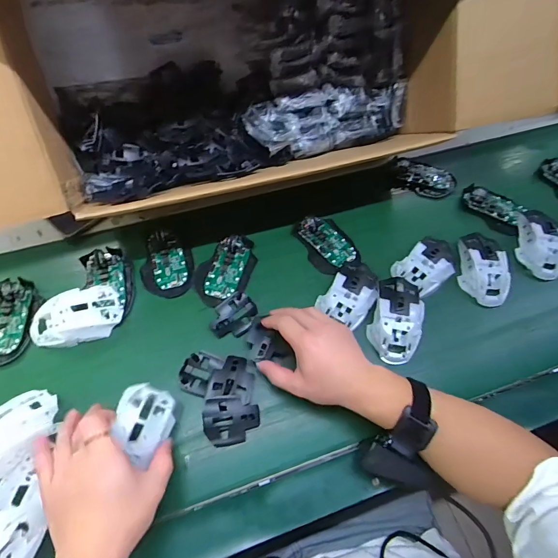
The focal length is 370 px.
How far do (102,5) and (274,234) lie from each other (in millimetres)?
372

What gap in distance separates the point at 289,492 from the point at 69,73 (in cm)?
58.3

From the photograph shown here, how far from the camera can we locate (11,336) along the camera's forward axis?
473mm

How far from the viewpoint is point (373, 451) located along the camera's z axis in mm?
393

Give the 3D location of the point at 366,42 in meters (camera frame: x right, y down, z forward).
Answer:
(0.123, -0.334, 0.525)

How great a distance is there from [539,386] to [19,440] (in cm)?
60.5

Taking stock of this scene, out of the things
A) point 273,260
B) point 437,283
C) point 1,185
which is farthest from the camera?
point 273,260

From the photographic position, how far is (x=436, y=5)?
0.47 meters

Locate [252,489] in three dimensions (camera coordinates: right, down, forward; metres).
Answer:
(-0.030, 0.232, 0.411)

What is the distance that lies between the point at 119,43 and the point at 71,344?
0.39 meters

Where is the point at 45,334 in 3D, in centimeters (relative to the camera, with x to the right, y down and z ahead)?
(-29.2, 6.9, 46.5)

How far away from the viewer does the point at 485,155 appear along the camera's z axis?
80.6 cm

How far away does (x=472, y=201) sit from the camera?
60.9 cm

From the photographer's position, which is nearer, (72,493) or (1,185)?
(72,493)

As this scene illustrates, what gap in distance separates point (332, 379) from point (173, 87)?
43.6 cm

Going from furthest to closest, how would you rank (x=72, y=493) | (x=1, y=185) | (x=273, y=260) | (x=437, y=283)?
(x=273, y=260)
(x=437, y=283)
(x=1, y=185)
(x=72, y=493)

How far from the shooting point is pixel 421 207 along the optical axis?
0.63 meters

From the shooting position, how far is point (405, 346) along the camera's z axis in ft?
1.56

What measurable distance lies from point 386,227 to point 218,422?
44.8 cm

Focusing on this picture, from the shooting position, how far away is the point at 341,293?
49.4 centimetres

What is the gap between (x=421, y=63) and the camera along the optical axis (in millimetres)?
526

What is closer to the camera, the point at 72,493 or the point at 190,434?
the point at 72,493

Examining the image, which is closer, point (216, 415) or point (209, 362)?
point (216, 415)
